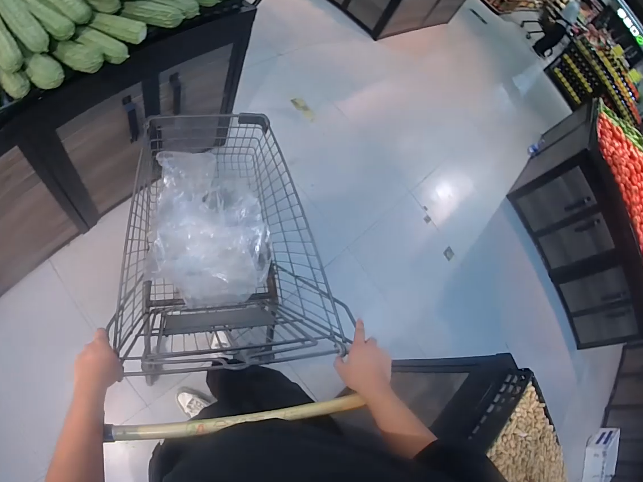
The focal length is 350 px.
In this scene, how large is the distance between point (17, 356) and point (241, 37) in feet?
5.23

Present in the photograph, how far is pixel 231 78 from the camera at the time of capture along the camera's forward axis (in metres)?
1.12

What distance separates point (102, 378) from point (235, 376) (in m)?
0.38

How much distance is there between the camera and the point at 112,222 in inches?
49.14

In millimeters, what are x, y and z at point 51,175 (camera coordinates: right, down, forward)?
(-779, -216, 787)

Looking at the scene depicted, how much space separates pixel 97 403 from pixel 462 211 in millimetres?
2007

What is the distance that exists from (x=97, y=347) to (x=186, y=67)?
2.779ft

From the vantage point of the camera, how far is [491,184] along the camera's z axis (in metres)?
2.16

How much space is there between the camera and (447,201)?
1.95 metres

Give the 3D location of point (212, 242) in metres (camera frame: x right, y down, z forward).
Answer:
(-0.296, 0.002, 0.913)

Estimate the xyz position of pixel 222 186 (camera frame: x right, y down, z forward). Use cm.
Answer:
(-30.1, -17.1, 103.5)

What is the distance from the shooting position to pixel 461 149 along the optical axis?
218.1cm

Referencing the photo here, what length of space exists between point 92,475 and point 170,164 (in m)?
0.87

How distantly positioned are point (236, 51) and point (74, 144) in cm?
60.5

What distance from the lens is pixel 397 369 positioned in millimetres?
1187

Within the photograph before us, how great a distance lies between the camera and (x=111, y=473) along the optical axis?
3.216ft

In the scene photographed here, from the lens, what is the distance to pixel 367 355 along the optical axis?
1.926 feet

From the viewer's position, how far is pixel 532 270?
2.07 metres
